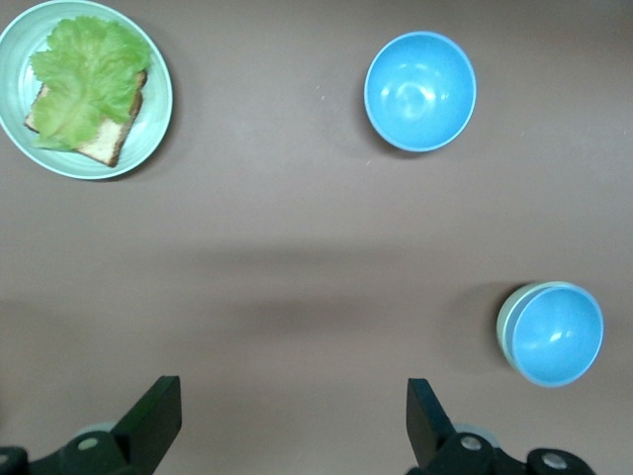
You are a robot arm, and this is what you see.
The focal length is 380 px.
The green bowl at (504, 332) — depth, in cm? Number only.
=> 51.4
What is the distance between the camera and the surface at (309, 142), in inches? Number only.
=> 19.5
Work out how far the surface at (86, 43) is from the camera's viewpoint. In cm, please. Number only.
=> 43.0
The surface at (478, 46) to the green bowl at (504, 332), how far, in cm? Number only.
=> 37.9
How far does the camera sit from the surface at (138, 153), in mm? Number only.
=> 465
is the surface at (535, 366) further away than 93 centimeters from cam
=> No.
